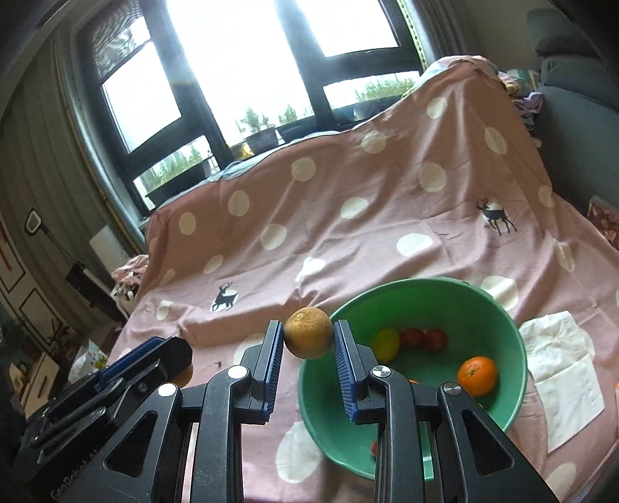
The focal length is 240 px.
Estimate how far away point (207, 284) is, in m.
0.55
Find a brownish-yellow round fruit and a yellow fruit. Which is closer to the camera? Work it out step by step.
Brownish-yellow round fruit: pixel (309, 338), depth ≈ 11.2 cm
Yellow fruit: pixel (385, 344), depth ≈ 24.7 cm
Depths: 11.2 < 24.7
Closer: brownish-yellow round fruit
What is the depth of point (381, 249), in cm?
42.5
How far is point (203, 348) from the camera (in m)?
0.39
